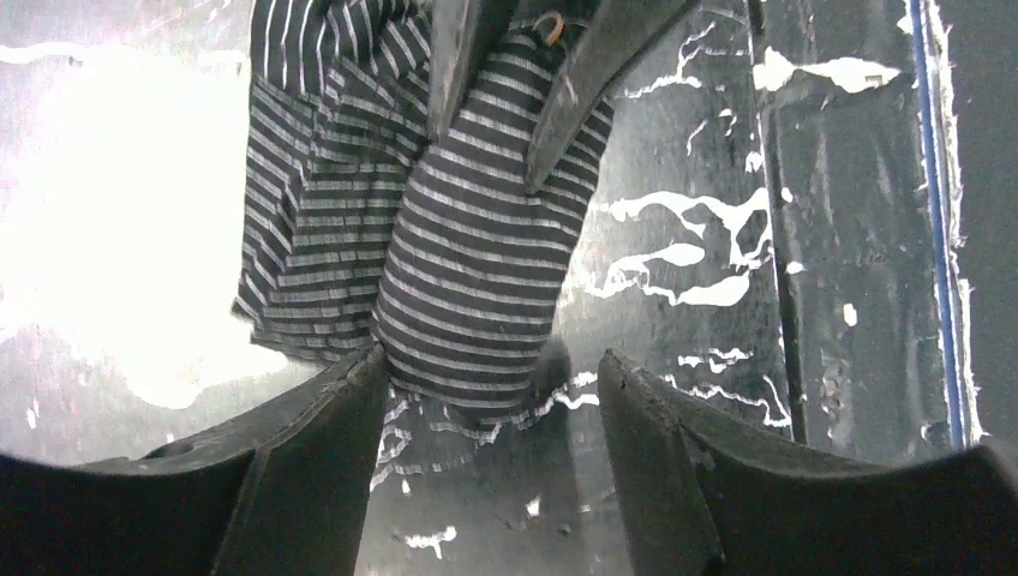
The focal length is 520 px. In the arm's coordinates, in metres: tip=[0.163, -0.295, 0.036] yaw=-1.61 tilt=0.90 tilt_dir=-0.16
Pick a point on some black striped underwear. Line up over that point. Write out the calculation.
Black striped underwear: pixel (408, 255)
Going straight down, the gripper lands at: (491, 354)
Offset right in the picture ~ -0.023 m
Offset up in the picture ~ 0.027 m
Picture right, in the arm's axes = (cos(yaw), sin(yaw)) = (cos(-1.61), sin(-1.61)) = (-0.039, -0.999)
Picture up, in the arm's axes = (-sin(yaw), cos(yaw)) = (0.999, -0.039)
Move = offset right * picture right + offset up * picture up = -0.023 * (-0.039, -0.999) + 0.027 * (0.999, -0.039) = (0.028, 0.022) m
Target = tip + move = (0.163, -0.295) + (0.028, 0.022) = (0.191, -0.273) m
Distance to move = sqrt(0.028**2 + 0.022**2) = 0.036 m
Lined up already (within 0.02 m)? 0.036 >= 0.02, so no
